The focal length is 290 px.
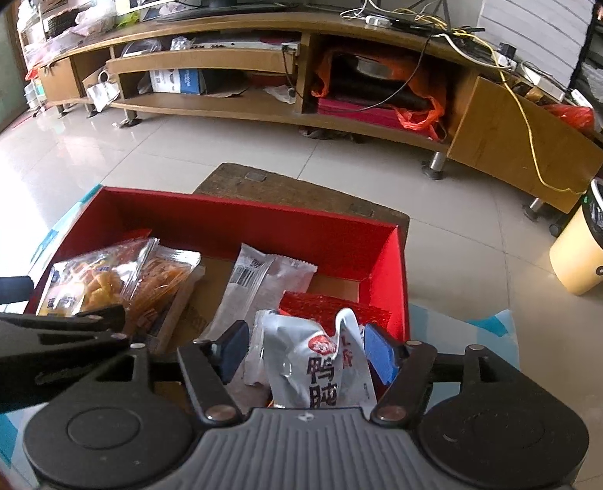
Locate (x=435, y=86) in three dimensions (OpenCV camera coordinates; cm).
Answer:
(35.6, -43.4, 63.8)

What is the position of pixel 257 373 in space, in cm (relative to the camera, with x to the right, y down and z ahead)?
(-3.0, 8.6, 18.0)

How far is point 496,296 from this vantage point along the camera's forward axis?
55.3cm

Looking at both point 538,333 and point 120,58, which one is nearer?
point 538,333

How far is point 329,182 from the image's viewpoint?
0.732 meters

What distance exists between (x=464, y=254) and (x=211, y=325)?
2.028 ft

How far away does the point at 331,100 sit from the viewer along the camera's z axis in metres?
0.671

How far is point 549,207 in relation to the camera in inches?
29.13

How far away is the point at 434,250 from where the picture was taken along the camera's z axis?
2.038 feet

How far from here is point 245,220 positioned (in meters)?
0.237

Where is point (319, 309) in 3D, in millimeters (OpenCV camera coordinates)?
(12, 42, 184)

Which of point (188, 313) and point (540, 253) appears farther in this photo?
point (540, 253)

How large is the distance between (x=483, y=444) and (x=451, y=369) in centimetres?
4.2

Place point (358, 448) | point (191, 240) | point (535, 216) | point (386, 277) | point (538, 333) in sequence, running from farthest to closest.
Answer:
point (535, 216)
point (538, 333)
point (191, 240)
point (386, 277)
point (358, 448)

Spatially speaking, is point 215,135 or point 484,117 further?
point 215,135

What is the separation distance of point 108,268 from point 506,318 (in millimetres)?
382

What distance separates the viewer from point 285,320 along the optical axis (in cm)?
13.9

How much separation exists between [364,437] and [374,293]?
19.8cm

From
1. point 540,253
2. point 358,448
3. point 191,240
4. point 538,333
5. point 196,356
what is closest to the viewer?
point 358,448

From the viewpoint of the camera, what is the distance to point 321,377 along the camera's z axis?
122mm

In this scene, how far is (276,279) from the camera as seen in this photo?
9.24 inches

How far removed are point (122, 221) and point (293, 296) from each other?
0.194m

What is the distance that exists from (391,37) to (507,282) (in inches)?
24.87
